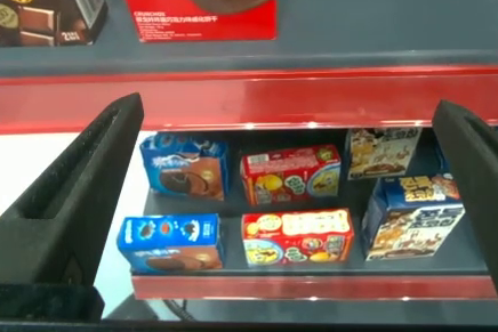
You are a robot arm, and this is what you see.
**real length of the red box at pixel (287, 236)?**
Around 14.5 centimeters long.

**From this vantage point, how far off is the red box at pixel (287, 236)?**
Somewhere near 49.5 centimeters.

